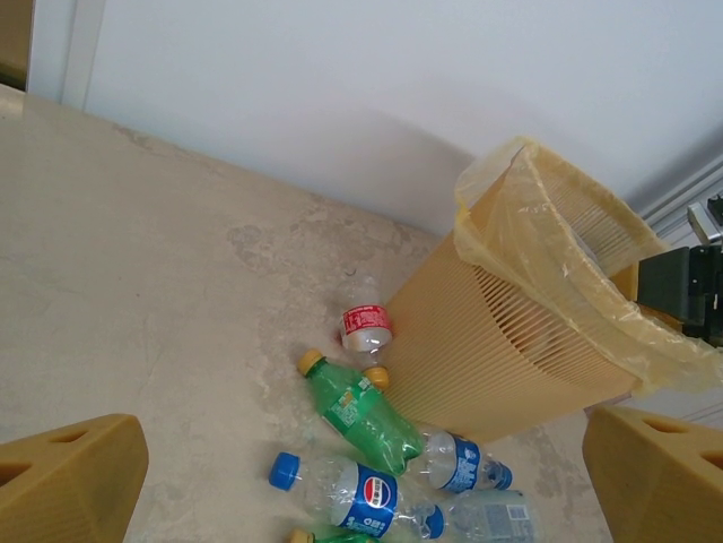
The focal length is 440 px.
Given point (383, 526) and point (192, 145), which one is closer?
point (383, 526)

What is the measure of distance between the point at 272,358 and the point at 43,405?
0.214 m

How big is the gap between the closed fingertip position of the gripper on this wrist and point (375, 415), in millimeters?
382

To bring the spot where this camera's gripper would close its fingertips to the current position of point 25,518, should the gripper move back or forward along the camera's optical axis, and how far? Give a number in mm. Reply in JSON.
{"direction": "back", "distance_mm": 30}

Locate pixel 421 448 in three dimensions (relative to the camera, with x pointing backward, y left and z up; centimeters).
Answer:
(-45.9, -6.8, -18.8)

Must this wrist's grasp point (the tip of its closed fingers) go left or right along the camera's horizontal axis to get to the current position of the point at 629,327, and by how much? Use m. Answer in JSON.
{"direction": "right", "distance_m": 0.214}

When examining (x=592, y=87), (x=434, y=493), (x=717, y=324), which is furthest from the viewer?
(x=592, y=87)

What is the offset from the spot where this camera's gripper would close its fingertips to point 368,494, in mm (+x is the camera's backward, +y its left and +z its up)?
(-300, -10, -169)

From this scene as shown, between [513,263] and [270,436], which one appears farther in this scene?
[270,436]

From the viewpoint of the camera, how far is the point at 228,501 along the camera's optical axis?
0.380m

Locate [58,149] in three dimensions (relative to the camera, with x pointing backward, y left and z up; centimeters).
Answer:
(-50.1, 34.4, 13.6)

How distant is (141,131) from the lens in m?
0.621

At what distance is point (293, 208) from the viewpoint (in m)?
0.675

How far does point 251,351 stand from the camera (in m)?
0.484

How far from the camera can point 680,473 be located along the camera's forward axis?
6.6 centimetres

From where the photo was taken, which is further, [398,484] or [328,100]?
[328,100]

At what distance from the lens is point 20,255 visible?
0.408 m

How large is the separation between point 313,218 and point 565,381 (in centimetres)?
42.2

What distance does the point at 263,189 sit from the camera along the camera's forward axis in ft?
2.176

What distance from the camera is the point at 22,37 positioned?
1.654 ft

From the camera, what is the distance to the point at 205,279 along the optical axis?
506 mm

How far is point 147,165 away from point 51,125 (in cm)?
11.1

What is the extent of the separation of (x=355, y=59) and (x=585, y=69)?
13.77 inches

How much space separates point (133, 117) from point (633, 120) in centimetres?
78.8

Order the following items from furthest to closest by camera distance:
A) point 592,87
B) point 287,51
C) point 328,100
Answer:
point 592,87, point 328,100, point 287,51

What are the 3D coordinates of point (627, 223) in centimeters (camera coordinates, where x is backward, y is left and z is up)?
(-55.7, -34.5, 5.8)

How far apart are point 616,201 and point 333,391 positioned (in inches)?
16.61
